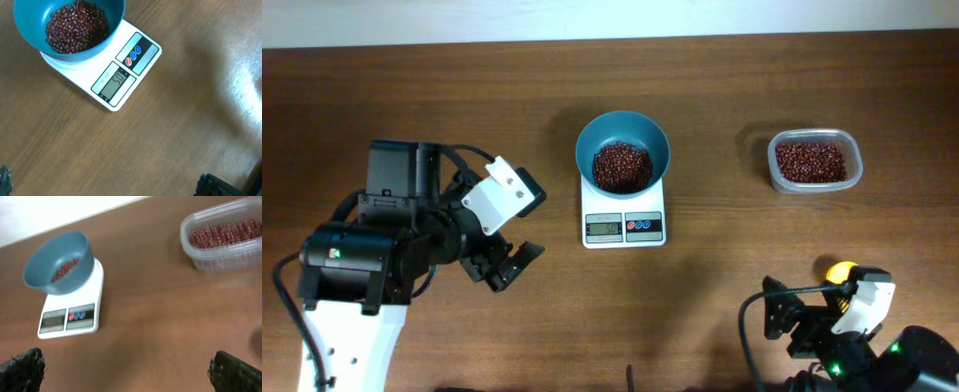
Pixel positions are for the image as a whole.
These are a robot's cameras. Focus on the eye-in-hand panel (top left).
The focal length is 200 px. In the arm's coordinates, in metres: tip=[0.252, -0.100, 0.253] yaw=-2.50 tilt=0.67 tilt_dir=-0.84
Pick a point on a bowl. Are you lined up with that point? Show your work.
Bowl: at (68, 28)
Going straight down, the gripper lands at: (116, 161)
Gap right in the picture ~ -0.082 m
Gap up in the picture ~ 0.229 m
Picture right, in the arm's axes = (cos(yaw), sin(yaw)) = (cos(-2.50), sin(-2.50)) = (-0.801, -0.598)
Picture up, in the arm's axes = (-sin(yaw), cos(yaw)) = (0.598, -0.801)
Move = gap right * picture right + gap up * picture up = -0.082 * (-0.801, -0.598) + 0.229 * (0.598, -0.801) = (0.203, -0.134) m
New position = tip + move = (0.252, -0.100) + (0.203, -0.134) = (0.455, -0.234) m
Distance to move = sqrt(0.203**2 + (-0.134)**2) = 0.243 m
Lined up (within 0.02 m)? 0.243 >= 0.02, so no
